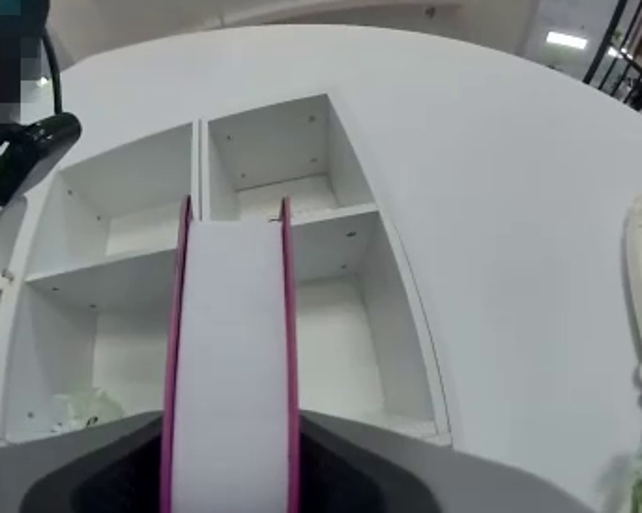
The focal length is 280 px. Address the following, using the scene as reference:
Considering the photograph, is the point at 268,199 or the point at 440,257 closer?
the point at 440,257

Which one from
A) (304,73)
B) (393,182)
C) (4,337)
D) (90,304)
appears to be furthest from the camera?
(304,73)

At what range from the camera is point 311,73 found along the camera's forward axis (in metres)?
0.977

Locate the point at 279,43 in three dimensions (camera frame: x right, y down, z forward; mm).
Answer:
(-132, -956, 1121)

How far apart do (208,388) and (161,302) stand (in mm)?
613

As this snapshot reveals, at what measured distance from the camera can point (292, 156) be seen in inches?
27.33

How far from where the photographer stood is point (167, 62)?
111.1 centimetres

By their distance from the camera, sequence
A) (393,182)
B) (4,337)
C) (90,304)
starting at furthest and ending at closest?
(393,182), (90,304), (4,337)

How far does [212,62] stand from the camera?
1.060 m

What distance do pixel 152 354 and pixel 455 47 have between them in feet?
5.513

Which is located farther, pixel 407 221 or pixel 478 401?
pixel 407 221

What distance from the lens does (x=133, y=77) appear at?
3.529ft

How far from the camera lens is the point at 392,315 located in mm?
445

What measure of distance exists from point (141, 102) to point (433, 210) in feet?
3.807

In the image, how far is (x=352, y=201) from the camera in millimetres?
575

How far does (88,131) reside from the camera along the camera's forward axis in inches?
35.23

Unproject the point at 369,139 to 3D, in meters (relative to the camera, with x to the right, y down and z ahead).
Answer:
(0.146, -0.328, 0.799)

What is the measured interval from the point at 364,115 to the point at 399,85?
0.241 m

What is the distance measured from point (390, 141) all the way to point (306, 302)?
515 millimetres

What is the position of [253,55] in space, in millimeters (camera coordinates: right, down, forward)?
(-242, -875, 1073)

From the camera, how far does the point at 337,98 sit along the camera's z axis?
56.2 centimetres

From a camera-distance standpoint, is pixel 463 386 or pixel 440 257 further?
pixel 440 257

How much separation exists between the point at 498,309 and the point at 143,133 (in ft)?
2.856
